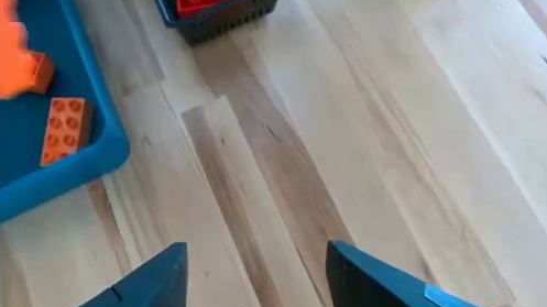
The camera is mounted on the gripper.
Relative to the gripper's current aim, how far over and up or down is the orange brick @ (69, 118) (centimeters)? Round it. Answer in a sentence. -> Pointing the fingers straight at the orange brick @ (69, 118) calls for a shift of 15 cm to the left and 1 cm up.
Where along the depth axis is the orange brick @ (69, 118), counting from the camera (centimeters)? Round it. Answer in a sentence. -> The camera sees the orange brick @ (69, 118) at a depth of 31 cm.
